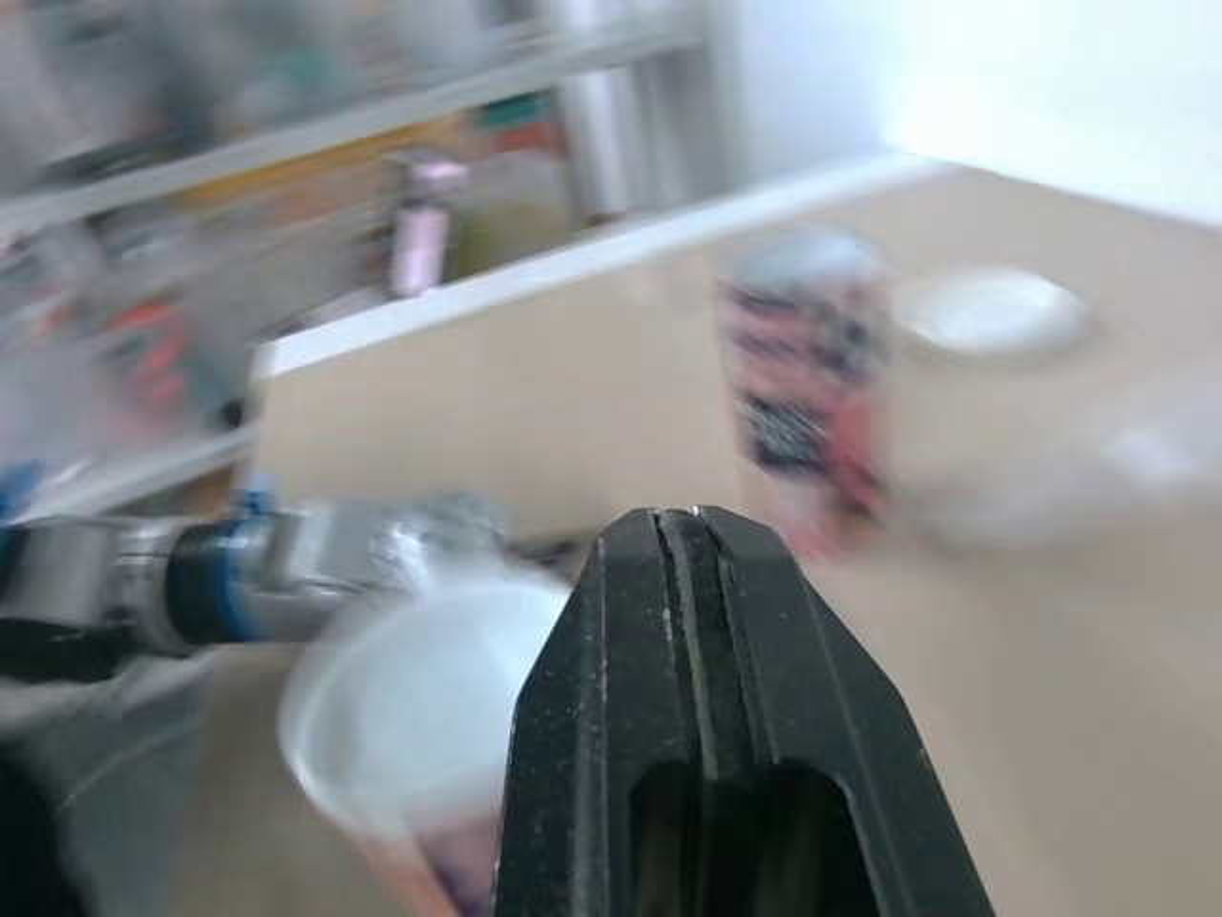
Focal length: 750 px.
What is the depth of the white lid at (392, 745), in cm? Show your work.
Real size ≈ 5.8 cm
Edges: (364, 833), (444, 590)
Apparent size = √((444 - 364)² + (833 - 590)²) = 256 px
Depth = focal length × real size / apparent size = 750 × 5.8 / 256 = 17.0 cm
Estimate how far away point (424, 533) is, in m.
0.32
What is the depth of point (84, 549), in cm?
33.9
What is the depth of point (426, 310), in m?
0.80
